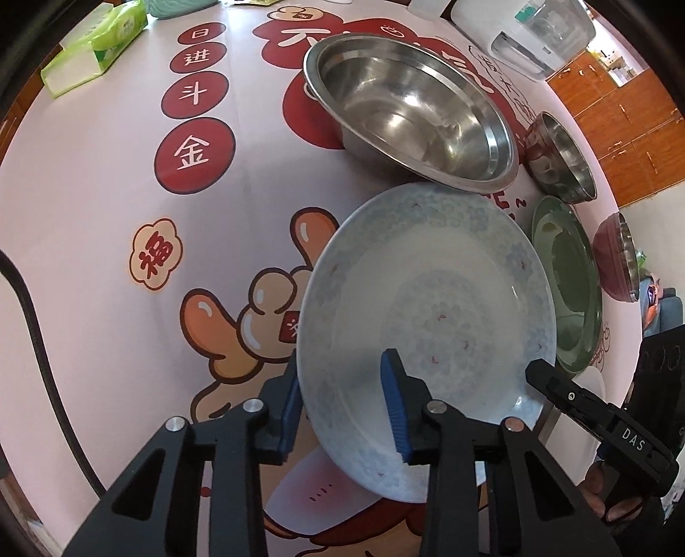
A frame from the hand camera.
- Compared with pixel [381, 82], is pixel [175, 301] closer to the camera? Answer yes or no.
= yes
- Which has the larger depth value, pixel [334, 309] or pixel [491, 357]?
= pixel [491, 357]
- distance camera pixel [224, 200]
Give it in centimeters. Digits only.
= 13.2
